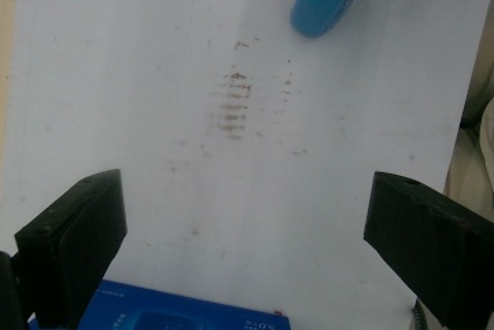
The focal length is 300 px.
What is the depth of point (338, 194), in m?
0.326
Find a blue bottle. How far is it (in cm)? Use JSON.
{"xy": [314, 15], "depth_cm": 26.3}
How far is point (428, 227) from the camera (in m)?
0.068
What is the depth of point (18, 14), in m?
0.336
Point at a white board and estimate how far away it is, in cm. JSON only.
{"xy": [249, 118], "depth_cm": 32.4}
